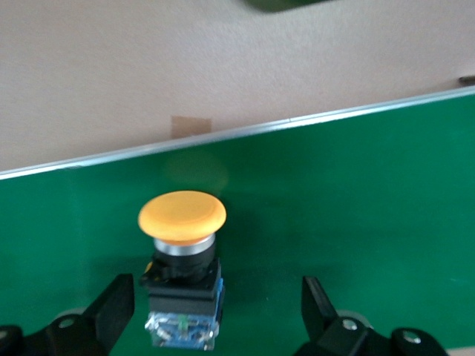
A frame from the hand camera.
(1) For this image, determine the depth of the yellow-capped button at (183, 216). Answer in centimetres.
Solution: The yellow-capped button at (183, 216) sits about 13 cm away.
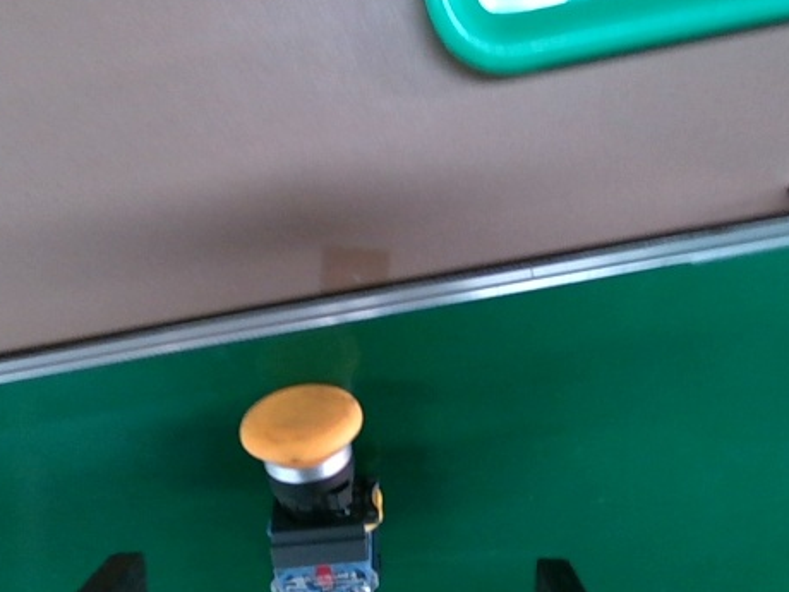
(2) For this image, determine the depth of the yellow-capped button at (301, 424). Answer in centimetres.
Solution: The yellow-capped button at (301, 424) sits about 21 cm away.
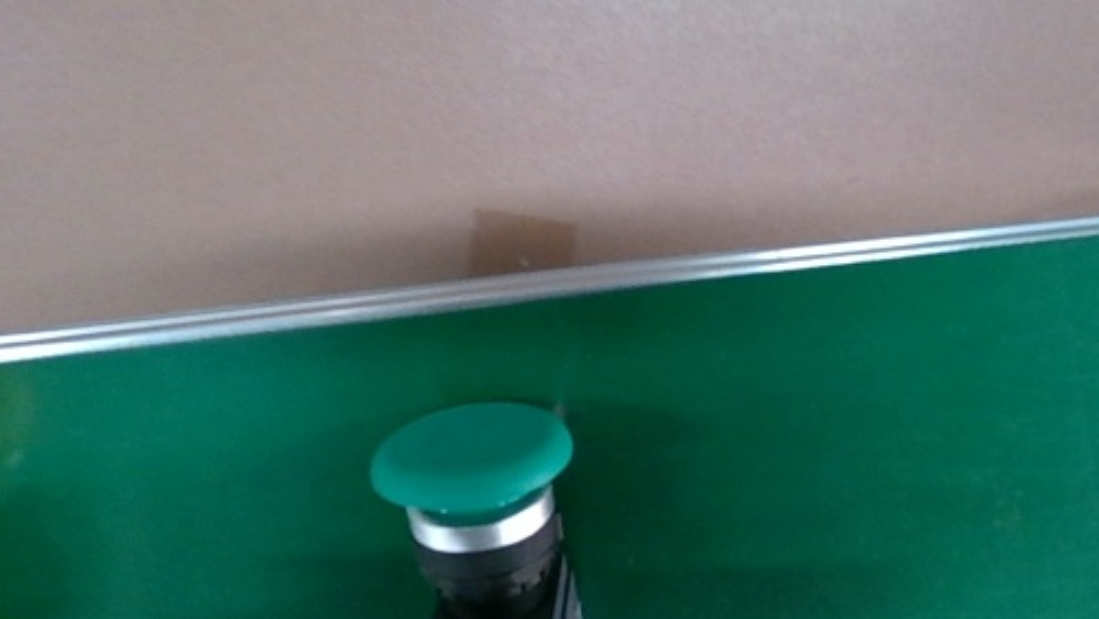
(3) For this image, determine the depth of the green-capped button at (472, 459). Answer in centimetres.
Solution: The green-capped button at (472, 459) sits about 16 cm away.
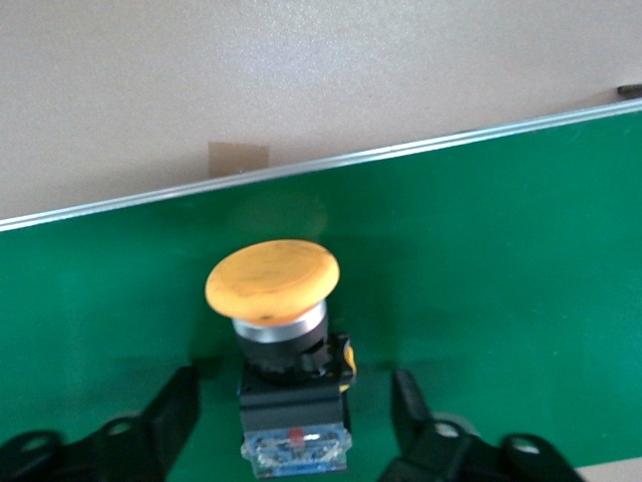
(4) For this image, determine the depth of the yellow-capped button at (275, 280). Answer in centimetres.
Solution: The yellow-capped button at (275, 280) sits about 12 cm away.
